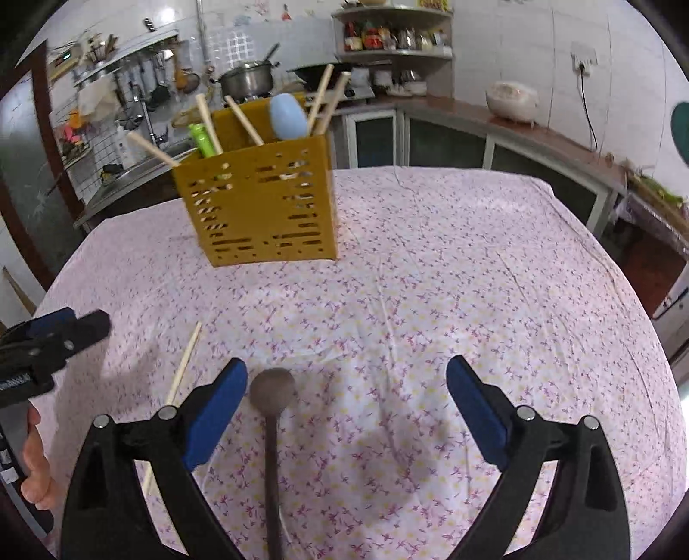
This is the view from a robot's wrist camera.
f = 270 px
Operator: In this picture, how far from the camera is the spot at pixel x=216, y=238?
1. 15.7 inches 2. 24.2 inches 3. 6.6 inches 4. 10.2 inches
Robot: 4.
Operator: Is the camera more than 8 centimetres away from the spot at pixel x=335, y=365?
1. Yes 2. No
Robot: 1.
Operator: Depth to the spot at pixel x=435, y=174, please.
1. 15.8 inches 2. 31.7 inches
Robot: 1.
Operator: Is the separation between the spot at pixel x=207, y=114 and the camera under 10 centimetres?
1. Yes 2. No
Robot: 2.
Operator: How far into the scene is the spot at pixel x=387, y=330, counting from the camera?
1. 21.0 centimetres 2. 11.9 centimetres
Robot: 1.
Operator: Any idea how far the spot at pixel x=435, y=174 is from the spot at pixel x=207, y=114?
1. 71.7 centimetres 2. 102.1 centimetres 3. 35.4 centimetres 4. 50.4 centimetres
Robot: 3.
